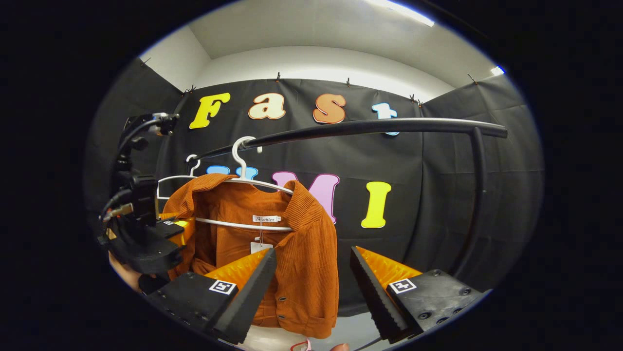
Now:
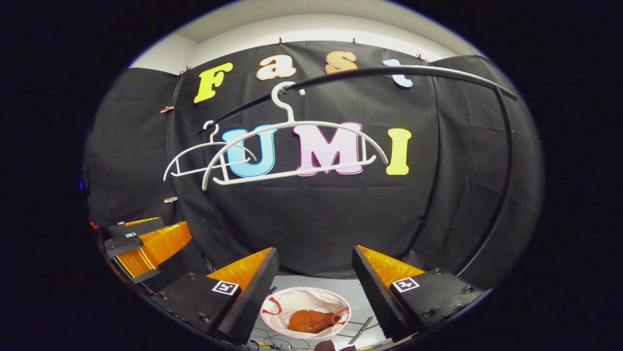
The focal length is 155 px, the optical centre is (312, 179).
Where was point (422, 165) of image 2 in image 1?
[401, 217]
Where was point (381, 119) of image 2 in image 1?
[361, 171]
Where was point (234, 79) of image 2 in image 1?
[228, 112]
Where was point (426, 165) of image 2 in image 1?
[405, 216]
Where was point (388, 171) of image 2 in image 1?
[363, 224]
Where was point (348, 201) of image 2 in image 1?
hidden
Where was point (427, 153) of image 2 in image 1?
[407, 205]
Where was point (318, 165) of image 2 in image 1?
hidden
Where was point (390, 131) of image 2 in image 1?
[369, 185]
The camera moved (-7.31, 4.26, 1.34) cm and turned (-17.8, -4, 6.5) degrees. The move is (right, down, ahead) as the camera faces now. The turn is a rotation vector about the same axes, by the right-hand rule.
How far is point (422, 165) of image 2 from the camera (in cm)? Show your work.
Same point in image 1: (401, 217)
Lens distortion: too large to triangulate
Estimated depth: about 76.6 cm
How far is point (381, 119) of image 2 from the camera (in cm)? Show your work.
Same point in image 1: (361, 171)
Lens distortion: too large to triangulate
Estimated depth: about 72.3 cm
